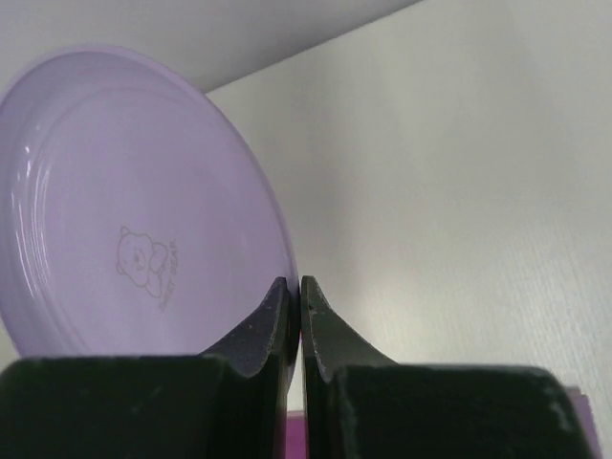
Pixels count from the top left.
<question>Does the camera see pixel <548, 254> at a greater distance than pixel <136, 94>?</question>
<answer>Yes</answer>
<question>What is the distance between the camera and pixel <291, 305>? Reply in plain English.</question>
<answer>I'd say 11.4 centimeters.</answer>
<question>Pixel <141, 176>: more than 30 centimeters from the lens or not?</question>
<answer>No</answer>
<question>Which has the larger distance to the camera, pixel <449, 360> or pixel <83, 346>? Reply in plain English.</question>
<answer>That's pixel <449, 360>.</answer>
